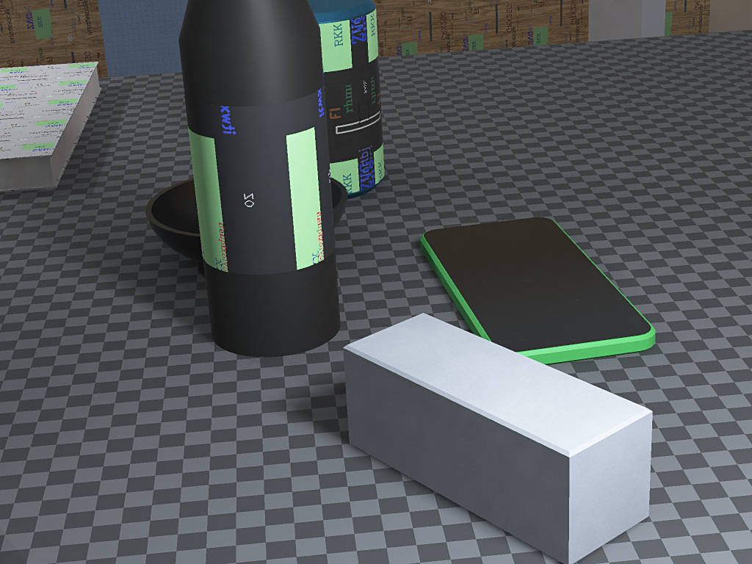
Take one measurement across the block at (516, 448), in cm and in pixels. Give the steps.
True size ~ 12.2 cm
Opposite edges: (345, 375), (648, 504)
Apparent size = sqrt((648 - 345)**2 + (504 - 375)**2) = 329 px
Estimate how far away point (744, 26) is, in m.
4.231
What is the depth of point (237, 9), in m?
0.529
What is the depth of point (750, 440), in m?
0.499
